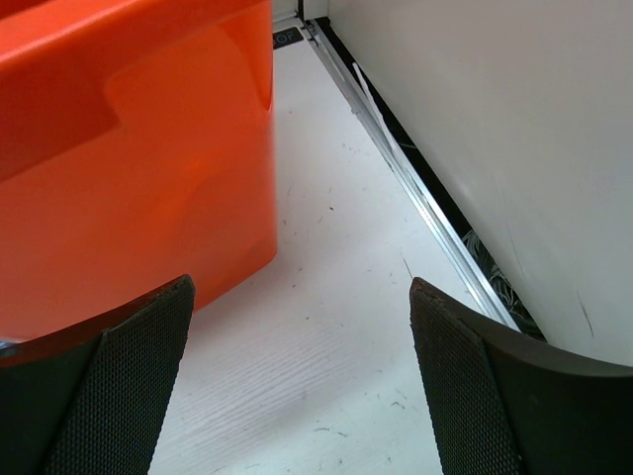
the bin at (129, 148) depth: 17 centimetres.
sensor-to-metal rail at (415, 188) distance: 53 centimetres.
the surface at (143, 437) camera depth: 11 centimetres.
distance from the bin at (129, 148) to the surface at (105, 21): 7 centimetres.
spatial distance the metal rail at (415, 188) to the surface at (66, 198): 44 centimetres.
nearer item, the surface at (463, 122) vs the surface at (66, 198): The surface at (66, 198).
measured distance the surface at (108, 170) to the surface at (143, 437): 12 centimetres.
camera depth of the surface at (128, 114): 15 centimetres.
